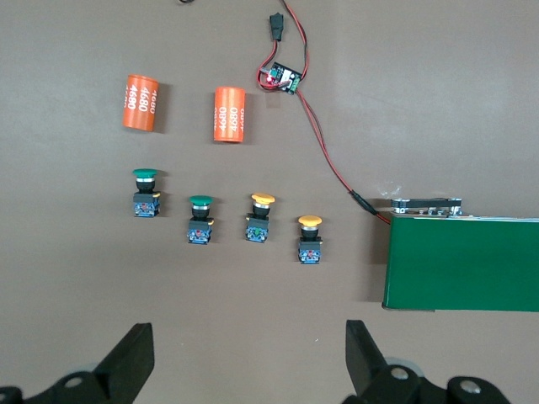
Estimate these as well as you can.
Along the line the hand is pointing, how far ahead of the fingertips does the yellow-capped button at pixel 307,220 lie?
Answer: 37.6 centimetres
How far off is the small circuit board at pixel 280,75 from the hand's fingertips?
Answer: 44.8 centimetres
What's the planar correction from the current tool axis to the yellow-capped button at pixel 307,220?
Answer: 6.8 centimetres to the right, then 0.4 centimetres up
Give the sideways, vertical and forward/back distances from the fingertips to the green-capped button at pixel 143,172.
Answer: 19.8 centimetres to the left, then 8.3 centimetres up, then 36.9 centimetres forward
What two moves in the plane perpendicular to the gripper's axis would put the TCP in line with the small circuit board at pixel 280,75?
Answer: 2.2 centimetres to the right, then 23.9 centimetres up
